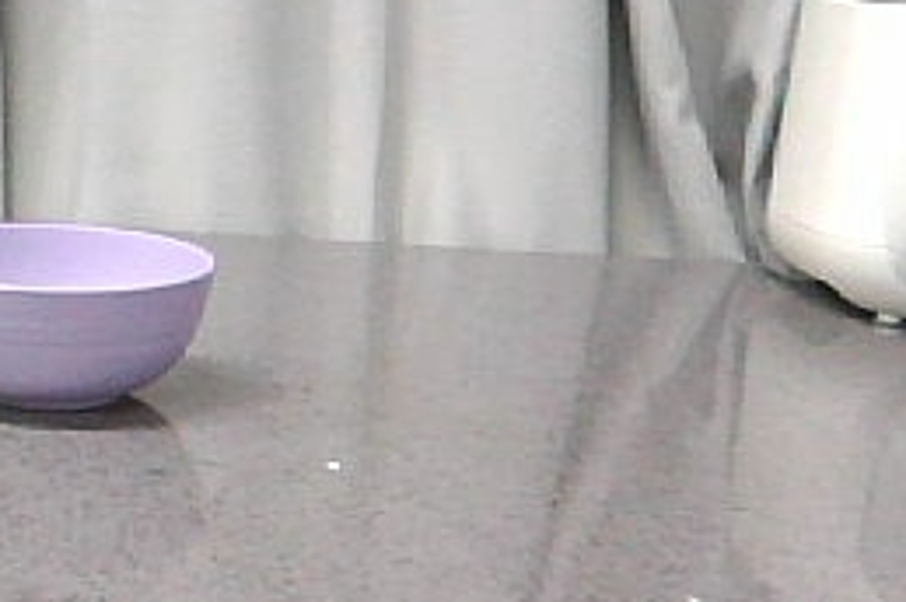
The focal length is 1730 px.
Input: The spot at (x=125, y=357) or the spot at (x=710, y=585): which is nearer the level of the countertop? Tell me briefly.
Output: Of the spot at (x=125, y=357) and the spot at (x=710, y=585), the spot at (x=710, y=585) is lower.
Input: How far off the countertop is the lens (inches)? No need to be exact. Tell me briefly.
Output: The camera is 8 inches above the countertop.
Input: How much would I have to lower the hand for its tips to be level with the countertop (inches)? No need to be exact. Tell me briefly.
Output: The tool tip's height over the countertop is 5 inches.
